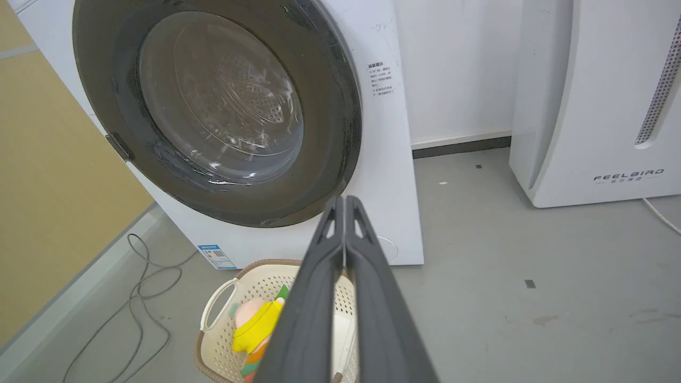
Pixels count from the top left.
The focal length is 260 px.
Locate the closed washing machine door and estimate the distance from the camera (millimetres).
(x=218, y=112), 499 millimeters
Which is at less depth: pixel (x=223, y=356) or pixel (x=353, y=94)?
pixel (x=353, y=94)
